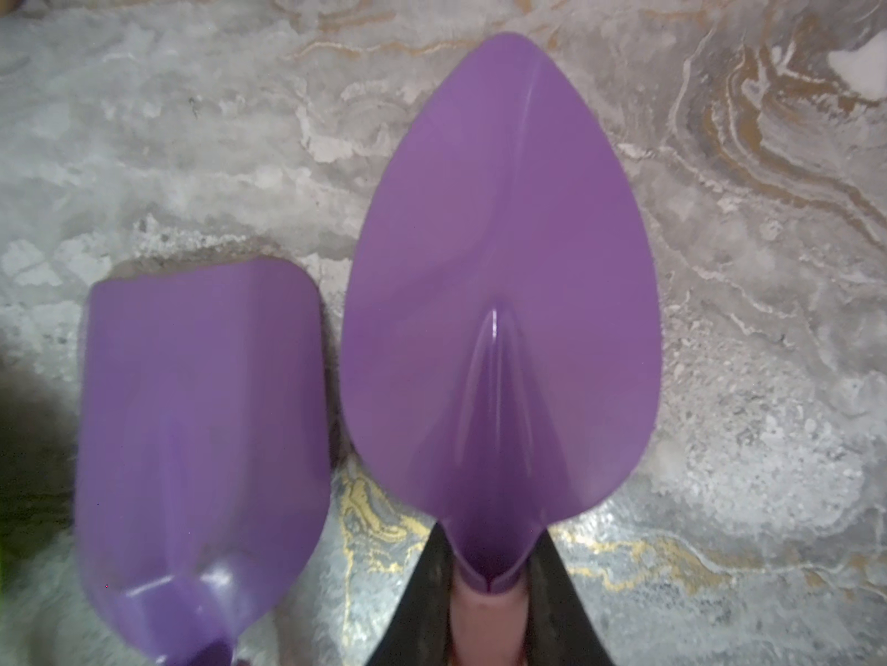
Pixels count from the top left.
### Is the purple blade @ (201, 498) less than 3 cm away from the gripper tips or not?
No.

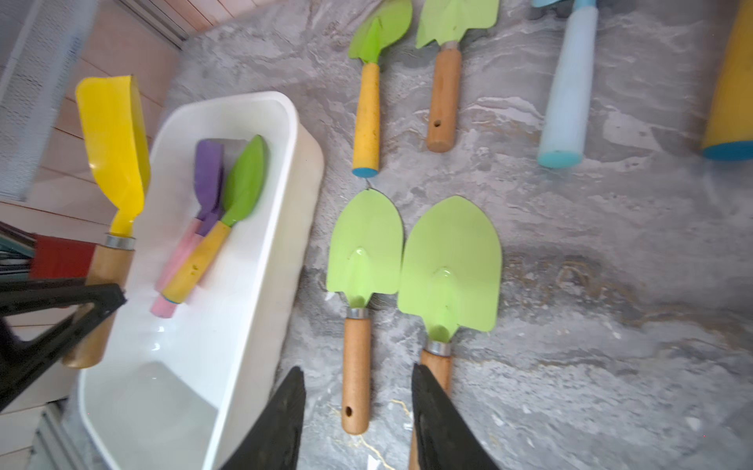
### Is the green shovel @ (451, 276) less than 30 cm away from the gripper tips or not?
Yes.

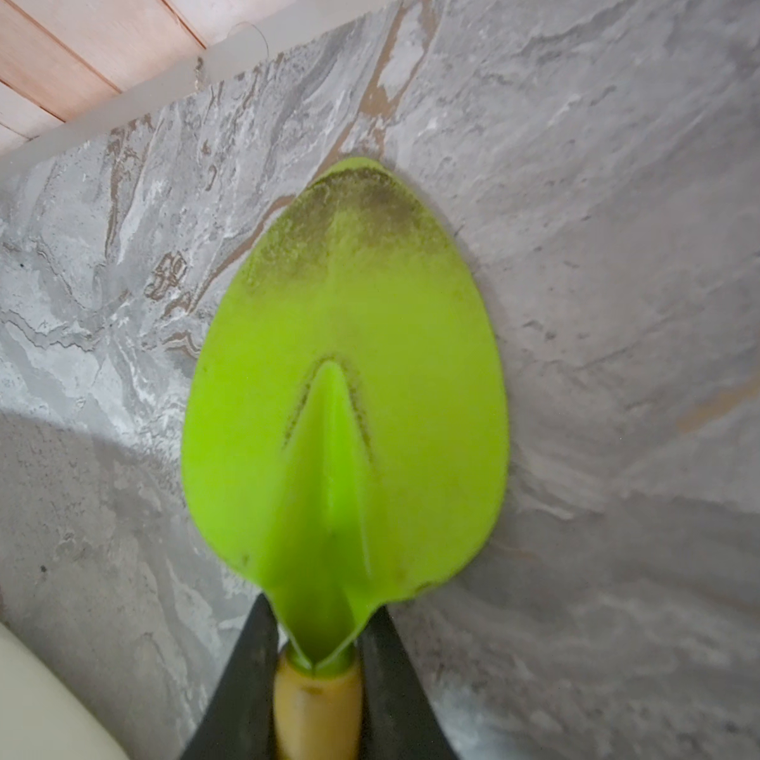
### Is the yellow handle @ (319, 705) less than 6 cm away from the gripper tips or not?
Yes.

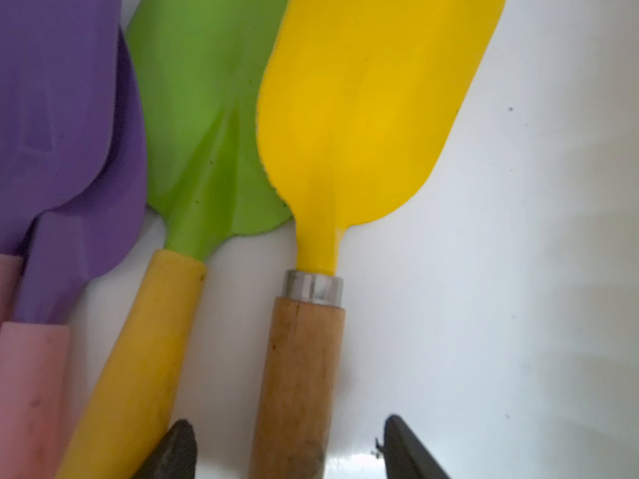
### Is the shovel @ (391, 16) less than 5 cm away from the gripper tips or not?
No.

